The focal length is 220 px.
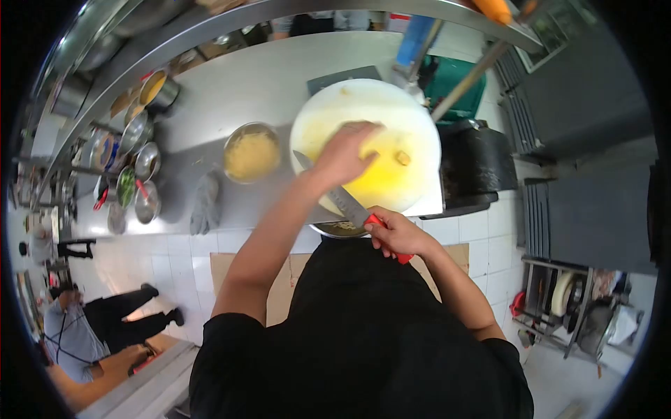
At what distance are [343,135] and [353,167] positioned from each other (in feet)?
0.202

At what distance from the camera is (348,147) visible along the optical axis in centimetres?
35.2

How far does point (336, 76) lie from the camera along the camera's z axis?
546 millimetres

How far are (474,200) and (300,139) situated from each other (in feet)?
1.970

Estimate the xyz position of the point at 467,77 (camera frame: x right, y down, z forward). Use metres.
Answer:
(0.249, -0.261, 0.291)

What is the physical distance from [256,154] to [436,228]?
4.128ft

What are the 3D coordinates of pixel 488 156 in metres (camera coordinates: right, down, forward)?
(0.491, -0.191, 0.553)

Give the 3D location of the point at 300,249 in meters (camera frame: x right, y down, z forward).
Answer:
(-0.233, 0.226, 1.373)

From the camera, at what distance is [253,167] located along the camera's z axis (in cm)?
53.4

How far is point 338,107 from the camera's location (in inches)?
18.89

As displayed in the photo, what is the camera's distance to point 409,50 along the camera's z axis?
46.2 centimetres

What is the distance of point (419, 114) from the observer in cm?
46.8

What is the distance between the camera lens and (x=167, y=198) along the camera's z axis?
1.988ft

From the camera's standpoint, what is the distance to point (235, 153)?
20.80 inches

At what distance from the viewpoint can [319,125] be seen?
1.581 ft
